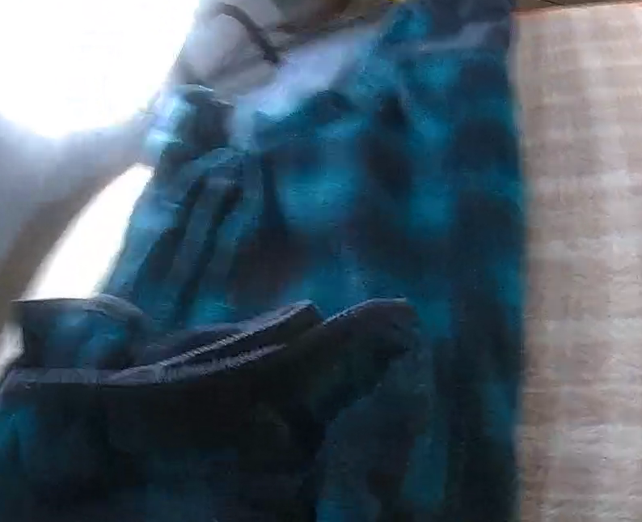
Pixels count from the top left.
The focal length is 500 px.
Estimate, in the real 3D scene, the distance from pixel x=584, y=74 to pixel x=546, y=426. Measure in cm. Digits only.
23
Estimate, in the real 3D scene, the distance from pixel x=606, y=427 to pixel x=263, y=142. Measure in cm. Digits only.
21
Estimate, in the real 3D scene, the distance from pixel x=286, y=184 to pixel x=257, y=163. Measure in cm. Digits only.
3
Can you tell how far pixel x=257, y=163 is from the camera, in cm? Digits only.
26
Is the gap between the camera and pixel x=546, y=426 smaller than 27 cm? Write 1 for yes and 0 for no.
1
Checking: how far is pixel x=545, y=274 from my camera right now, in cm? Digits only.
18
